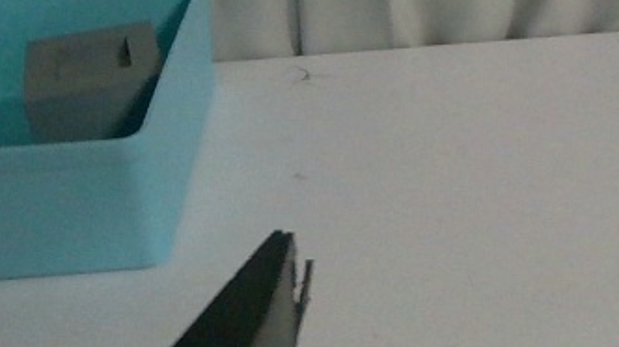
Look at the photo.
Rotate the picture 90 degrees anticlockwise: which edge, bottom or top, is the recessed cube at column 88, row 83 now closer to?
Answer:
Bottom.
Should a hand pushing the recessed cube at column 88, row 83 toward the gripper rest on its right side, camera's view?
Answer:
No.
